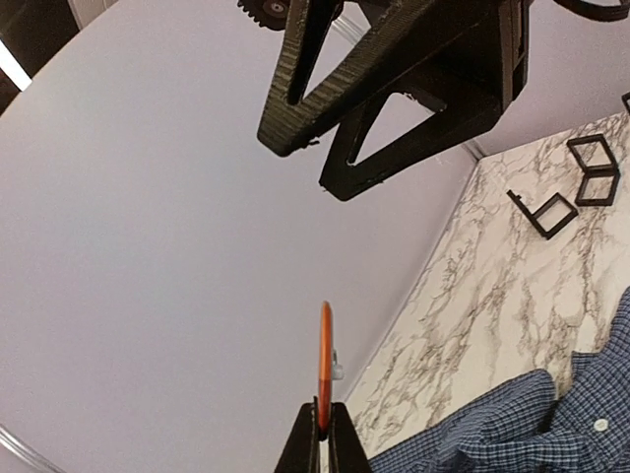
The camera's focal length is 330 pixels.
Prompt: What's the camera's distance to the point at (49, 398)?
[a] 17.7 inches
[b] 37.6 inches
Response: a

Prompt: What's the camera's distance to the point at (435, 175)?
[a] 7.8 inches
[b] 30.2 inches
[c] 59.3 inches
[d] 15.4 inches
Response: b

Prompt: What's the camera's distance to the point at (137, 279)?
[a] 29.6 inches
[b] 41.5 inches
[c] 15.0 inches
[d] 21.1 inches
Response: d

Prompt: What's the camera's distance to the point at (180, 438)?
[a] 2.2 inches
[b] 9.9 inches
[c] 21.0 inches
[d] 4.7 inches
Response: c

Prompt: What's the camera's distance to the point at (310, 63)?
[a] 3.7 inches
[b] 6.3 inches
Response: a

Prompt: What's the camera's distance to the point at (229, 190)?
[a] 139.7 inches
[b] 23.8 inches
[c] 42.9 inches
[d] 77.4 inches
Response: b

